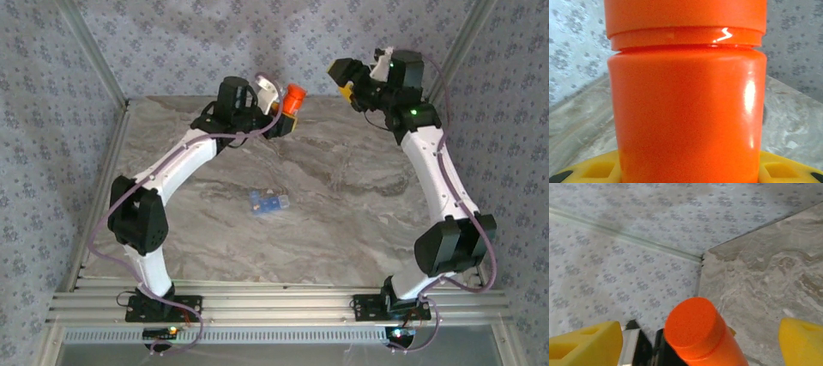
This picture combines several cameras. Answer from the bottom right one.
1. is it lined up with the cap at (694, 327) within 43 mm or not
No
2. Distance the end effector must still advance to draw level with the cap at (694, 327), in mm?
59
